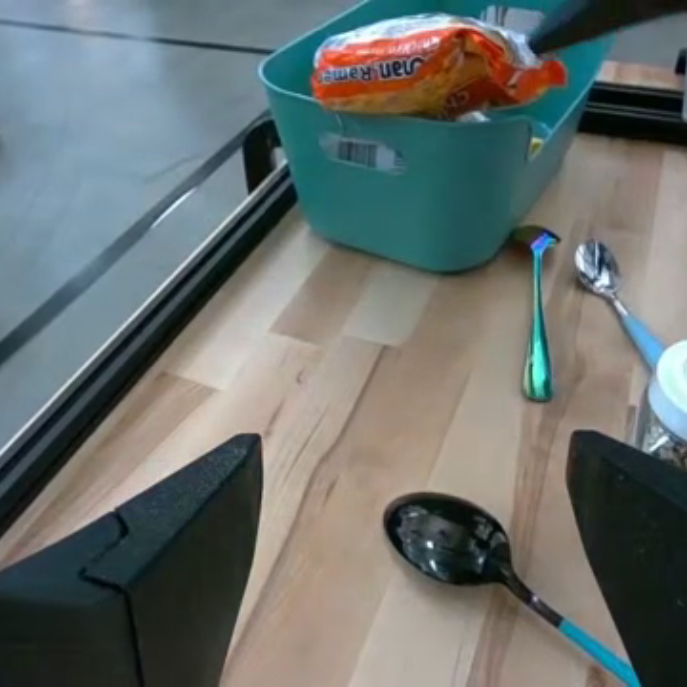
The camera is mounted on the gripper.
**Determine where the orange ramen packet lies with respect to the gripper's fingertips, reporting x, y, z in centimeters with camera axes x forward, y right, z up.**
(19.7, 2.5, 15.8)

